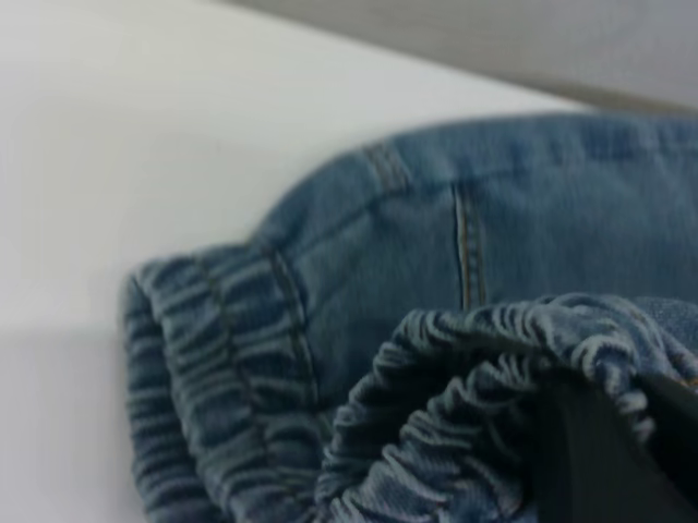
the surface at 134,138 observed depth = 214 mm
the surface at 216,109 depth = 229 mm
the surface at 105,236 depth (from camera) = 203 mm
